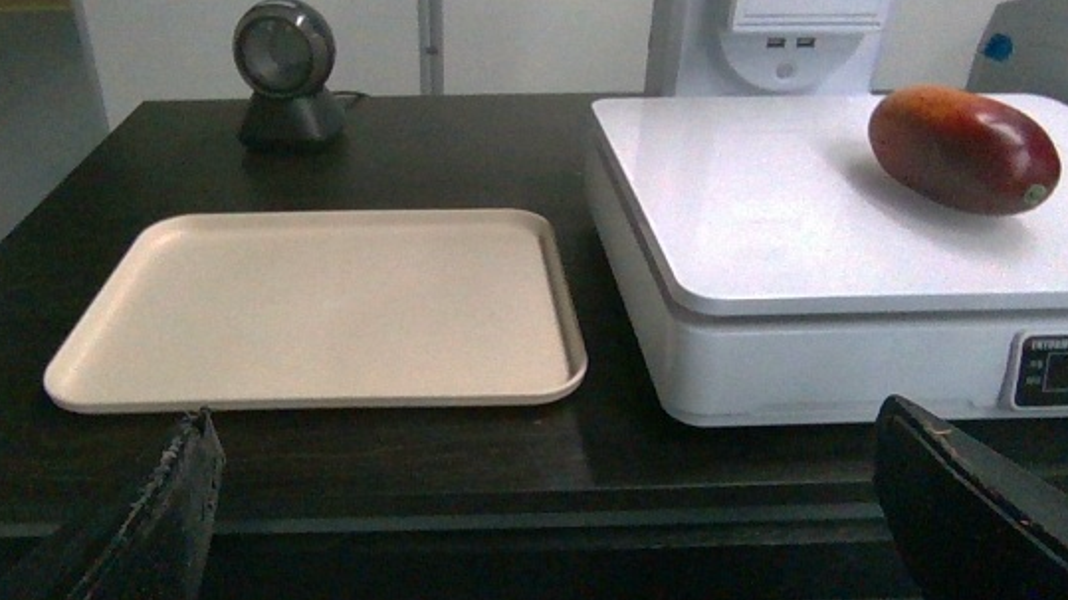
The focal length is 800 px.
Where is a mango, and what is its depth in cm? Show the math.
Location: (965, 151)
Edge pixels: (947, 207), (981, 95)
Apparent size = √((981 − 947)² + (207 − 95)²) = 117 px
Actual size ≈ 6.1 cm
Depth = focal length × actual size ÷ apparent size = 800 × 6.1 ÷ 117 = 41.7 cm
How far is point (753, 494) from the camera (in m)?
0.380
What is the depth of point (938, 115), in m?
0.423
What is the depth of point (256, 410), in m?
0.431
